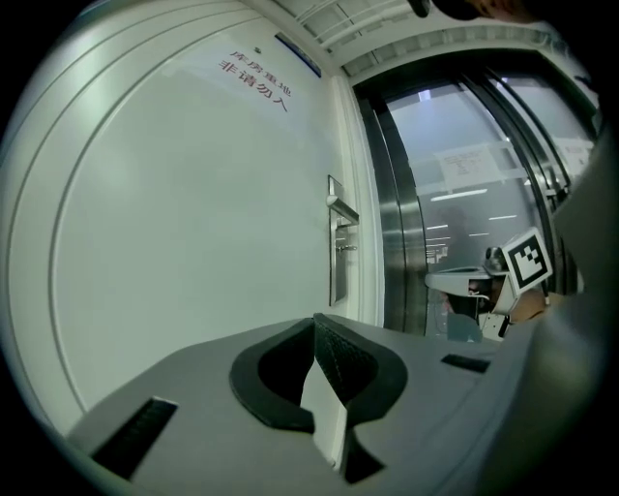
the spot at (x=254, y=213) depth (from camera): 8 inches
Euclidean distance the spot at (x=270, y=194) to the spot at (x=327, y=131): 15 inches
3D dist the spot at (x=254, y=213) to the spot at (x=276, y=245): 2 inches
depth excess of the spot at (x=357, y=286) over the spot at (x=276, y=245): 6 inches
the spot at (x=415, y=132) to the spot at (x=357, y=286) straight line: 42 inches
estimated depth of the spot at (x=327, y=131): 16 inches
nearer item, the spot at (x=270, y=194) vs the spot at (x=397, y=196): the spot at (x=270, y=194)
